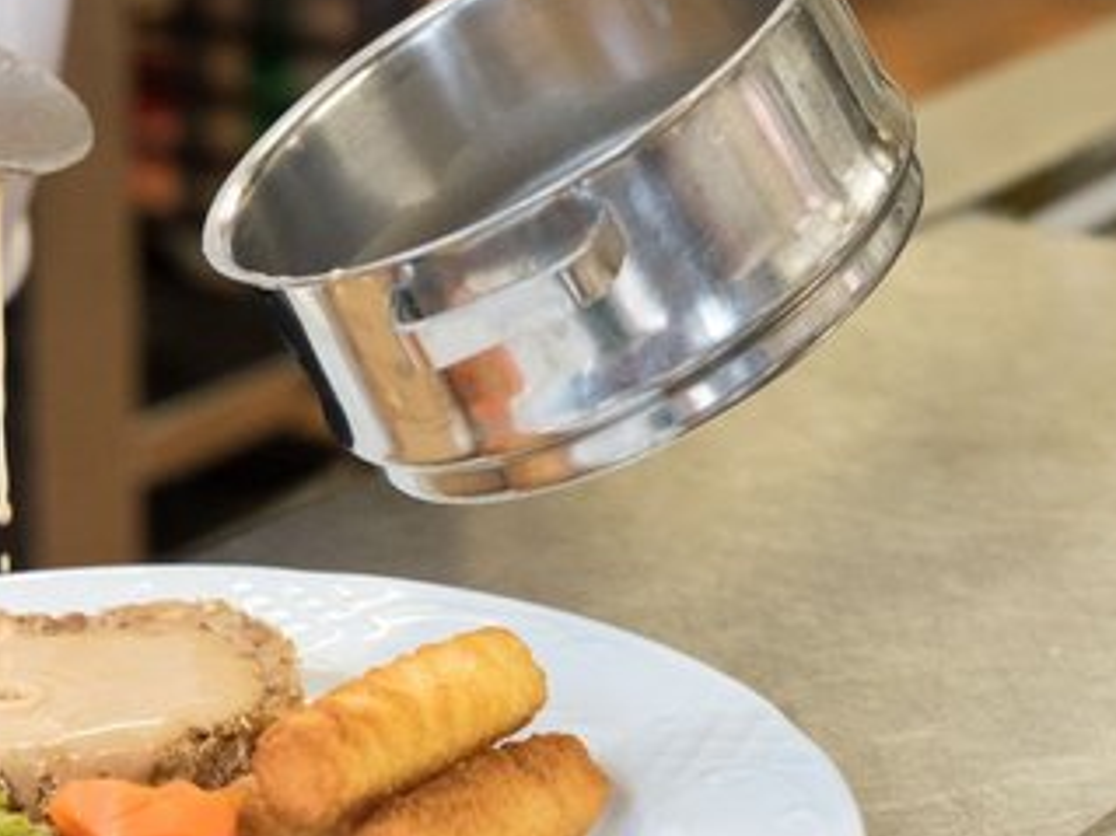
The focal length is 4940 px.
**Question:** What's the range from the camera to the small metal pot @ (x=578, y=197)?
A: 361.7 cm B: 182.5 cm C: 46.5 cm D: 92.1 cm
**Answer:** D

